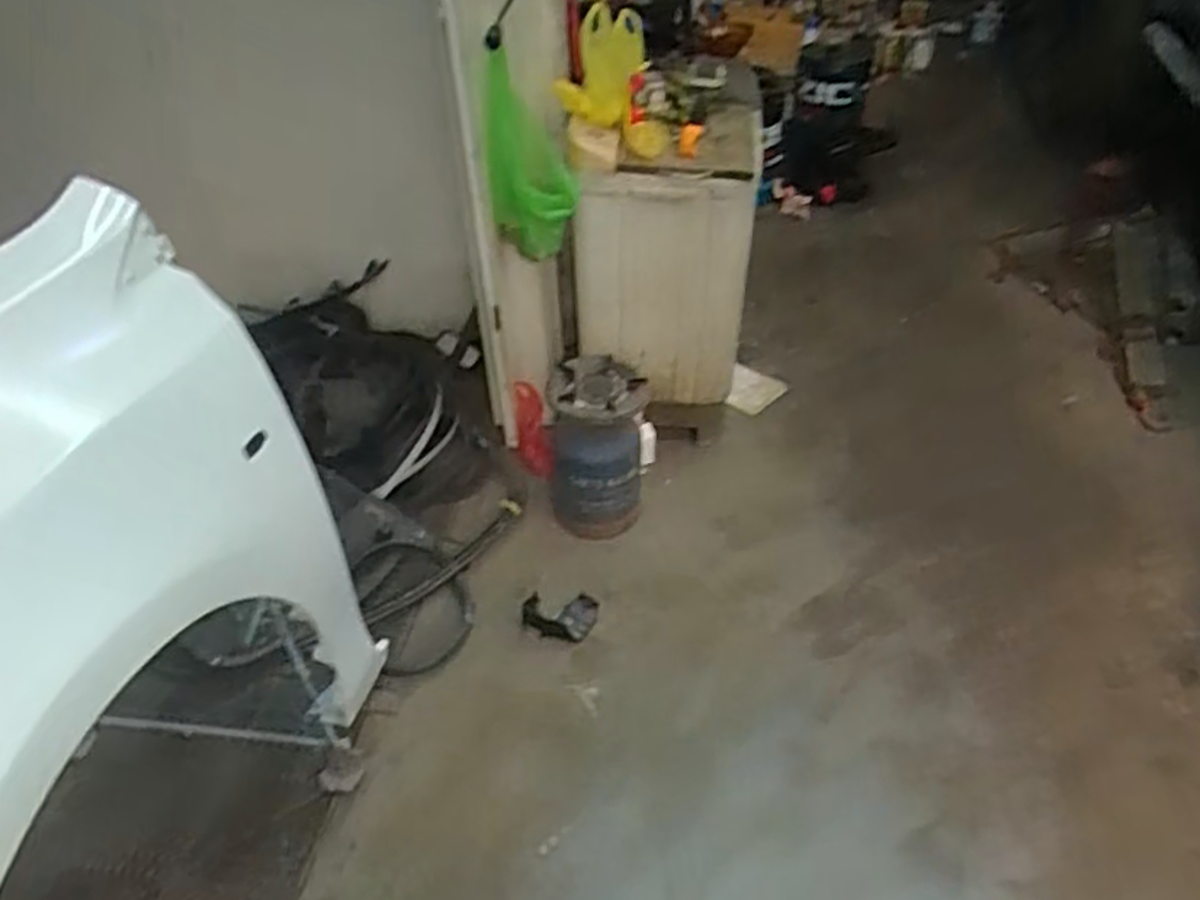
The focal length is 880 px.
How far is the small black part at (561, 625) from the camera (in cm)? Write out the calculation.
Opposite edges: (521, 617), (597, 618)
True size ≈ 15.7 cm
Size in the image = √((597 − 521)² + (618 − 617)²) = 76 px
Distance from the camera = focal length × true size ÷ size in the image = 880 × 15.7 ÷ 76 = 181.8 cm
